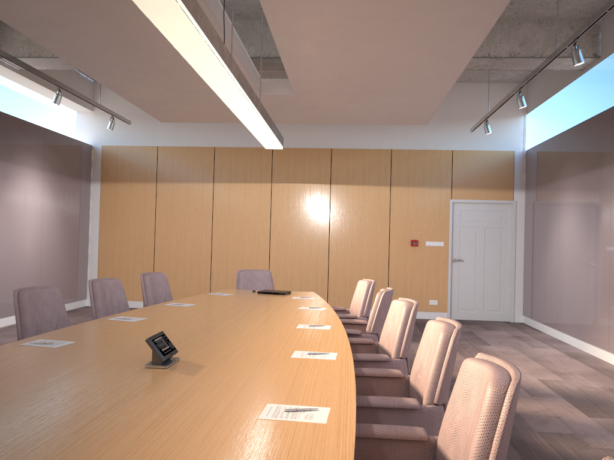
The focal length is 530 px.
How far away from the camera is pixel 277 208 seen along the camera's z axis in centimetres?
976

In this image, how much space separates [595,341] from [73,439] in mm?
6664

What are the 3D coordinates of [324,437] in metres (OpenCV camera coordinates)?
(0.05, 0.64, 1.64)

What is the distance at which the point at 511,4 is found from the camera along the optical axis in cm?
640

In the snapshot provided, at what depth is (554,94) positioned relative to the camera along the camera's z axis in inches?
323

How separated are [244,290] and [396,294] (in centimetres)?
410

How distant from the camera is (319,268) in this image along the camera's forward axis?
9.68m

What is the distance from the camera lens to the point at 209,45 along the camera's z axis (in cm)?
290

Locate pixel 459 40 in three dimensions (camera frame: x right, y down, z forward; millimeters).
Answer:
(1301, -1619, 4535)

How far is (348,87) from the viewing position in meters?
6.00

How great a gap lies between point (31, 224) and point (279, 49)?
17.9ft

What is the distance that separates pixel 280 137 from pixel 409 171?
14.0 ft

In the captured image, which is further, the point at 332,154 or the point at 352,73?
the point at 332,154

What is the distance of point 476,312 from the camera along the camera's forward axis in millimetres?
9489

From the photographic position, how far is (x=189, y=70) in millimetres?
5569

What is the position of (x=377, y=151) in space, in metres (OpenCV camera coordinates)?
(1.28, -1.43, 9.64)

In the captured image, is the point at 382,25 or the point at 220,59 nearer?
the point at 220,59

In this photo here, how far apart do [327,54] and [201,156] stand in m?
5.38

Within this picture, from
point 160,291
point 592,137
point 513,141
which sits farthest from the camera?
point 513,141

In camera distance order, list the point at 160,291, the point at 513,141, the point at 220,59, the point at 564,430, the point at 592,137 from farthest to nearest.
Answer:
1. the point at 513,141
2. the point at 592,137
3. the point at 160,291
4. the point at 564,430
5. the point at 220,59

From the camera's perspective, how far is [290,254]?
9727 millimetres

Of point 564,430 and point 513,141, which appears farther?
point 513,141

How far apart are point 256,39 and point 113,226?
191 inches
